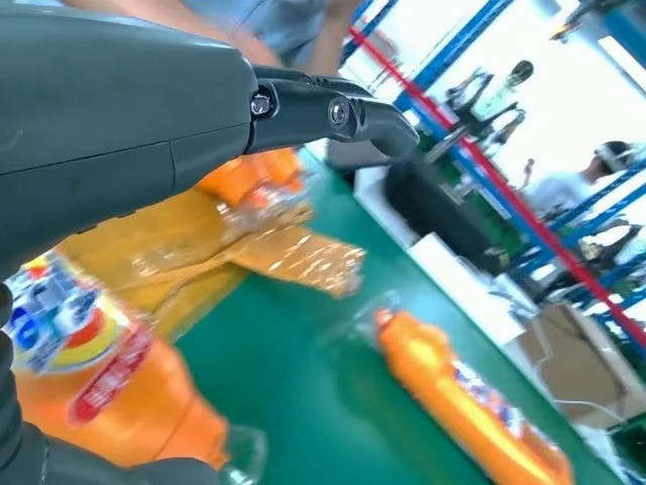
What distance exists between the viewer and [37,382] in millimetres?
183

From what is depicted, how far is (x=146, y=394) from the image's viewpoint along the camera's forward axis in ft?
0.69

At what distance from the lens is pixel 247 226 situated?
476mm

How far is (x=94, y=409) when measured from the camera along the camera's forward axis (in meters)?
0.19

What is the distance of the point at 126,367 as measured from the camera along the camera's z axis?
0.21m

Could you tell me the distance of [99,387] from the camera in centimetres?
19.8

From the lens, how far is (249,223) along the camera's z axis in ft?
1.56

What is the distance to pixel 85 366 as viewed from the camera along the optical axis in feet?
0.65
